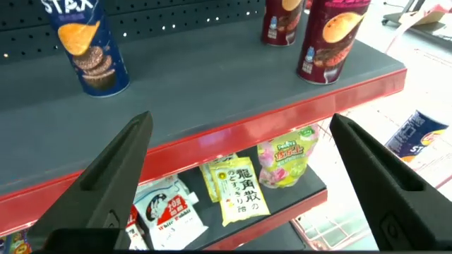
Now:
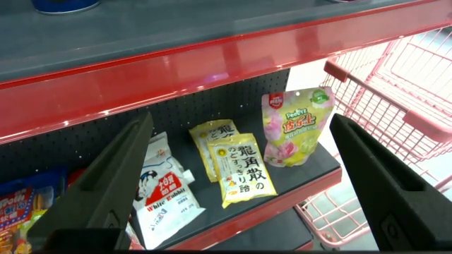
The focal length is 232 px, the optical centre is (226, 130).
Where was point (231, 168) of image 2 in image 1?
[230, 191]
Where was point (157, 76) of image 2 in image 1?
[177, 156]
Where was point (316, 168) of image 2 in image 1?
[305, 190]
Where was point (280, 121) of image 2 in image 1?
[272, 151]
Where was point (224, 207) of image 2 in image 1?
[224, 225]
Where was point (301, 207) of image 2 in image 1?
[295, 219]
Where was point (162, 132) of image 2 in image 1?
hidden
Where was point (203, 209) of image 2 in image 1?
[206, 227]
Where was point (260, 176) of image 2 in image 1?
[255, 198]
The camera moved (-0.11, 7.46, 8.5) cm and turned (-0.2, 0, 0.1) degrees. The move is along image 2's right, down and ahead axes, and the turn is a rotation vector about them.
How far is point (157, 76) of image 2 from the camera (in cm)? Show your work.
In image 1: (177, 156)
Lens distortion: small
Without the rotation = (177, 156) rotated by (0.2, 0, -0.1) degrees = (177, 155)
Parallax in y = 155 − 76 = 79 px
Pixels from centre = 155 − 130 = 25 px
Depth = (focal length × move down − pixels from centre × move ahead) / parallax = (232 × 7.46 − 25 × 8.5) / 79 = (1730.72 − 212.5) / 79 = 1518.22 / 79 = 19.2 cm
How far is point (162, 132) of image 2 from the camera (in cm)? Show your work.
In image 1: hidden, so can't triangulate
Depth ≈ 64.6 cm
